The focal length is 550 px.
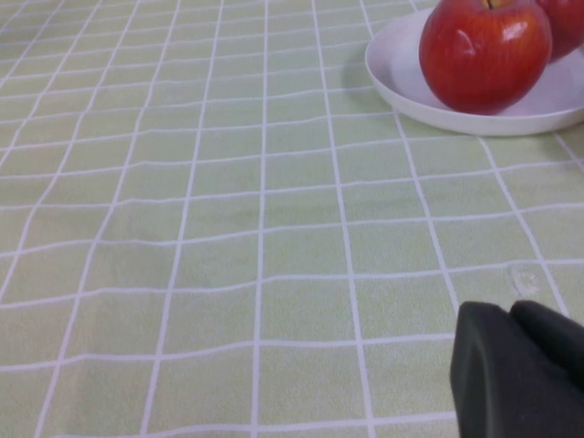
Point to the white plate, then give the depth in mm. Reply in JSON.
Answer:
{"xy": [401, 81], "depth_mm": 418}

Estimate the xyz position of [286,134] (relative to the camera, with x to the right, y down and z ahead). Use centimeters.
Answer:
(-0.2, -6.4, 38.4)

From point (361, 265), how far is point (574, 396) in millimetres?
212

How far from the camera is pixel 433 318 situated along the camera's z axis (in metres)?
0.257

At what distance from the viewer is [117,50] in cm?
51.4

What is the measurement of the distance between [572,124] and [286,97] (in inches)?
7.74

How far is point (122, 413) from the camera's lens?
0.237 m

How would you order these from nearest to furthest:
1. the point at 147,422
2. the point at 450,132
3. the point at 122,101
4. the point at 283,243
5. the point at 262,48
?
the point at 147,422, the point at 283,243, the point at 450,132, the point at 122,101, the point at 262,48

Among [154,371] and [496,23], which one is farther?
[496,23]

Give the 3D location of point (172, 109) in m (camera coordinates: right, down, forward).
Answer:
(-0.089, -0.089, 0.424)

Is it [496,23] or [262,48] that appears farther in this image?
[262,48]

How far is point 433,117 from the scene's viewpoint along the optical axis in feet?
1.168

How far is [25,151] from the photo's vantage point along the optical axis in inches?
15.64

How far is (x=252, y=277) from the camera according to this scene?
287 millimetres

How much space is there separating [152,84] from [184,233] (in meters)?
0.192

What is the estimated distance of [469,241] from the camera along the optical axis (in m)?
0.290

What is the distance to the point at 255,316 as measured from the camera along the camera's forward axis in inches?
10.55

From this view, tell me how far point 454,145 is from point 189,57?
255mm
